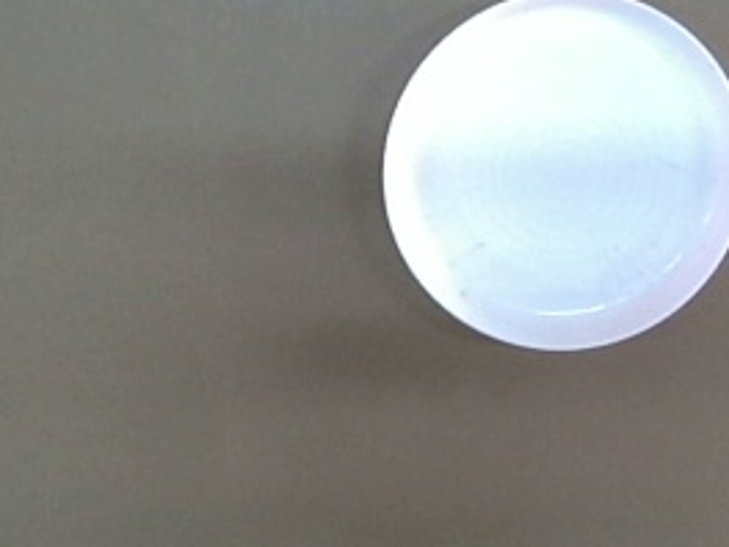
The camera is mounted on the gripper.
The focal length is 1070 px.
How far does the camera sit from the point at (249, 454)?
[A] 60.3 centimetres
[B] 28.1 centimetres
A
What's the camera's distance to the pale pink plate @ (564, 172)?
[A] 54.5 centimetres
[B] 117.2 centimetres
[C] 251.8 centimetres
[D] 541.2 centimetres
A
What is the Euclidean distance between the pale pink plate @ (564, 172) and the point at (249, 454)?
[A] 23.3 centimetres
[B] 113.2 centimetres
[C] 39.5 centimetres
[D] 66.8 centimetres
A
Checking: how far is the point at (133, 103) from the point at (294, 495)?
[A] 40.1 centimetres
[B] 23.2 centimetres
[C] 7.8 centimetres
[D] 13.4 centimetres
B
What distance separates the point at (258, 225) from the point at (305, 283)?
[A] 2.5 centimetres
[B] 4.0 centimetres
B
Report the point-to-point distance between the point at (514, 435) and the point at (559, 98).
[A] 32.9 centimetres
[B] 18.8 centimetres
[C] 57.6 centimetres
B
